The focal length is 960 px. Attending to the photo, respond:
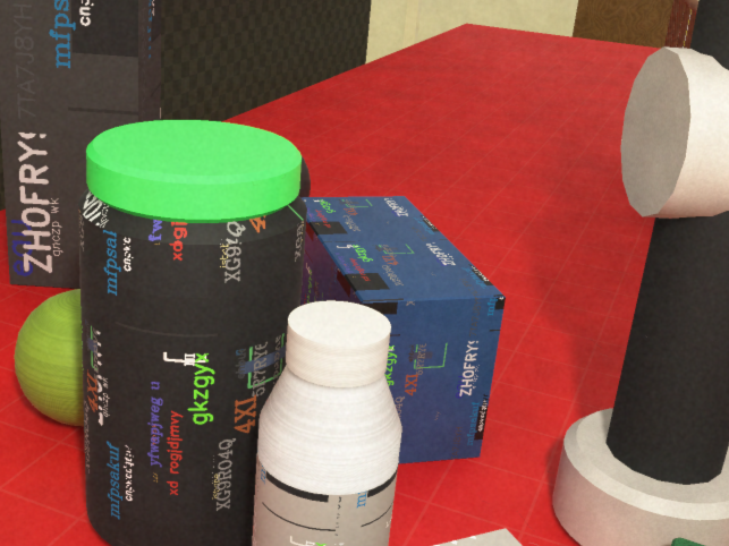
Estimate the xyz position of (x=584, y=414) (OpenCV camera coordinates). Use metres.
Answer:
(0.105, 0.067, 0.465)

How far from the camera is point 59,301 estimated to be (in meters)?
0.40

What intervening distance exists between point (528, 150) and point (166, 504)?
0.66 meters

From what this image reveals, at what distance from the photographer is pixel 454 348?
0.39 m

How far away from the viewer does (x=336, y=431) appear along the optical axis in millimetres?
272

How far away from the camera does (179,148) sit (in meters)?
0.30

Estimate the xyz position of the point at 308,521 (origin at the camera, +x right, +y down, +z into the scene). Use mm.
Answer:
(-16, 73, 280)

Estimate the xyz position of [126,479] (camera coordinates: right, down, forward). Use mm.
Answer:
(-80, 70, 319)

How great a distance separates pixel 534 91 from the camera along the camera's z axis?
1.17 metres

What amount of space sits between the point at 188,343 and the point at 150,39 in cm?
28.1

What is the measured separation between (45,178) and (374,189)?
1.004 feet

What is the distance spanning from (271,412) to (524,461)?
6.87 inches

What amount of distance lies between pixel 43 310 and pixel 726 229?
26.5 centimetres

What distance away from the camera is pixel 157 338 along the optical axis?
295mm

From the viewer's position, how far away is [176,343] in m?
0.30

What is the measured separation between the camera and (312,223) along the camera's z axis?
0.45 m

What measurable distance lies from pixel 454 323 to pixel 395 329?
2.5 cm

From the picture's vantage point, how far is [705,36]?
12.17 inches
